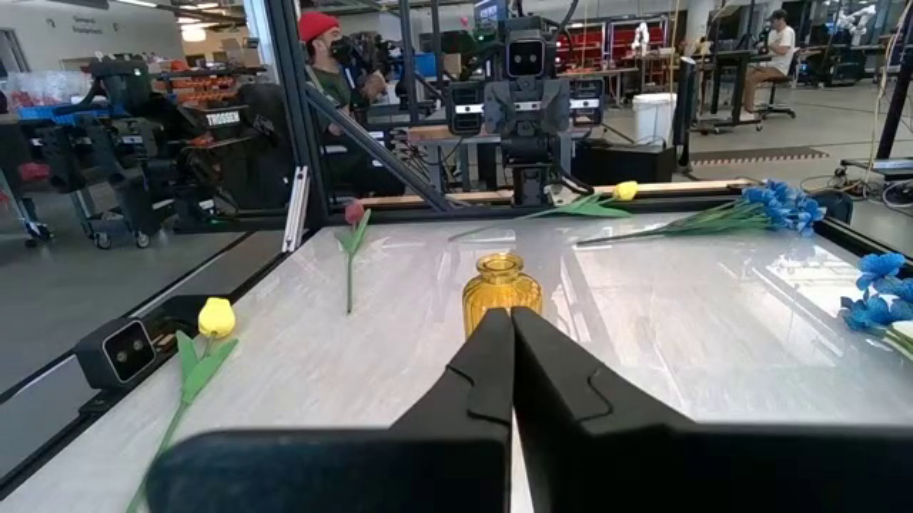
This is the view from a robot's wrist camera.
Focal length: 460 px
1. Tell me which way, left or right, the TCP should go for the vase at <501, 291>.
Right
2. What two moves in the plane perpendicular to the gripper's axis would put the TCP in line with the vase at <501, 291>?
2.4 centimeters to the right; 9.3 centimeters down
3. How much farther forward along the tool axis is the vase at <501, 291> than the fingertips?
Approximately 22.1 centimeters
